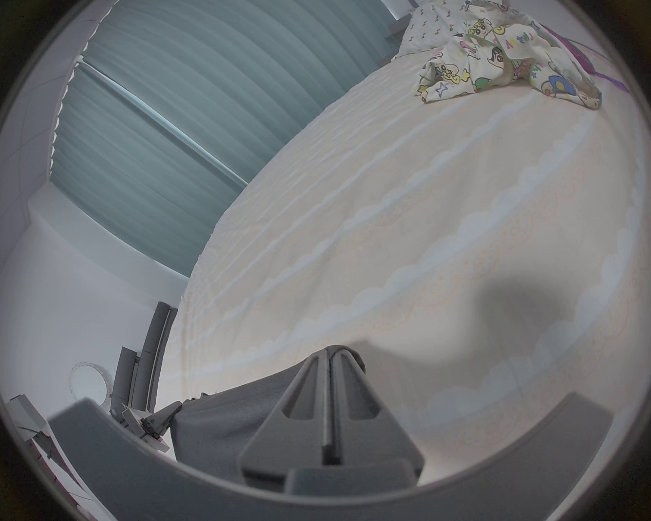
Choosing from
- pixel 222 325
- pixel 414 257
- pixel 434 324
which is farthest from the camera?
pixel 222 325

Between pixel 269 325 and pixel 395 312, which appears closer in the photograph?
pixel 395 312

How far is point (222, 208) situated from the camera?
146.7 centimetres

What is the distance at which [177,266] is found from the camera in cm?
182.2

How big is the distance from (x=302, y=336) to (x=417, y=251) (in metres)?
0.108

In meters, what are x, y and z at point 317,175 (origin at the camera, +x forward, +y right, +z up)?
(0.290, -0.013, 0.149)

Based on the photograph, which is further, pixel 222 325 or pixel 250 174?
pixel 250 174

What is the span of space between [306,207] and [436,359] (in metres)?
0.237

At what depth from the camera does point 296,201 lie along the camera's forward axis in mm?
290

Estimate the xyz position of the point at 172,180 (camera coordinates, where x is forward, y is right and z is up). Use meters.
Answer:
(1.154, -1.336, 0.703)

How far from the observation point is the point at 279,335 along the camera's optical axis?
6.11 inches

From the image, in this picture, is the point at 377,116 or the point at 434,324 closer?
the point at 434,324

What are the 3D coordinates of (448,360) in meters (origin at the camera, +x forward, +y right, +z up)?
(0.068, 0.060, -0.048)

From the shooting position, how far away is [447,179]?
4.53 inches

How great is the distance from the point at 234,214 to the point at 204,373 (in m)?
0.699

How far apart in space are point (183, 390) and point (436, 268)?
0.476m

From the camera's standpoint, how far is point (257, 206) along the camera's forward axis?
1.551ft

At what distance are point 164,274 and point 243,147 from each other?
5.933 ft

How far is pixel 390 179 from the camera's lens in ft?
0.525

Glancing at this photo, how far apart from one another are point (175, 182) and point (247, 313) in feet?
5.670

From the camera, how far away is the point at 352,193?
190 millimetres

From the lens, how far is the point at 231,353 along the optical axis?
196mm

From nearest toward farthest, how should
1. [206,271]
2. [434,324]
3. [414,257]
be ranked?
1. [434,324]
2. [414,257]
3. [206,271]
